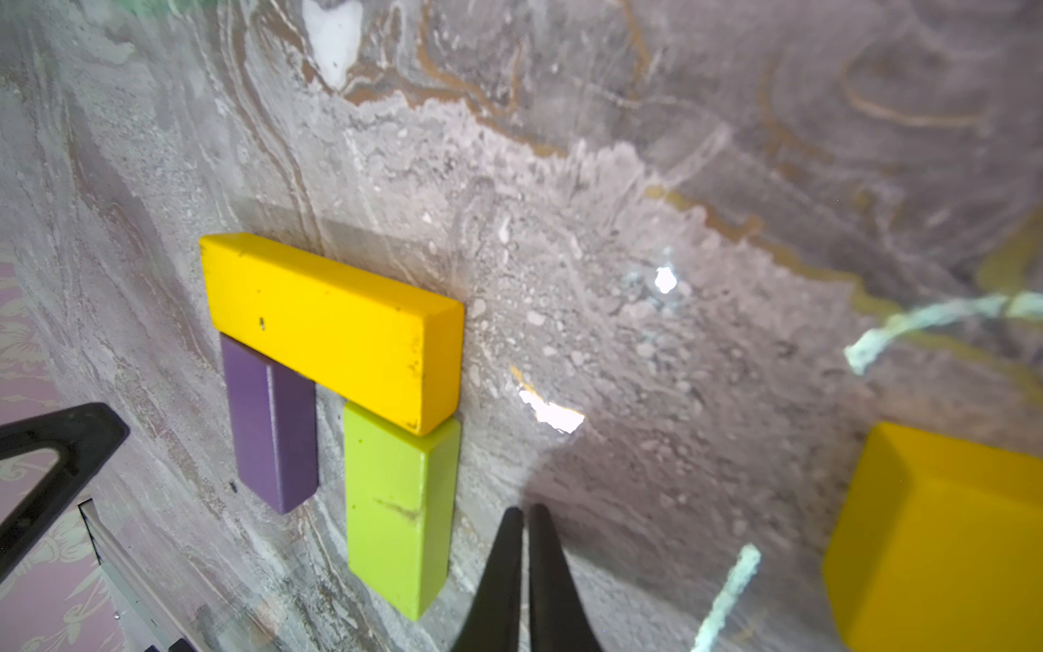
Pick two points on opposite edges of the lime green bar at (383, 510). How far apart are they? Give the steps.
Real size ≈ 3.3 cm
Edge pixels: (346, 507), (452, 518)
Size in pixels = √((452 - 346)² + (518 - 507)²) = 107 px
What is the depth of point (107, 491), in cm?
32.4
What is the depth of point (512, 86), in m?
0.07
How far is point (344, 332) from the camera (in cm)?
9.1
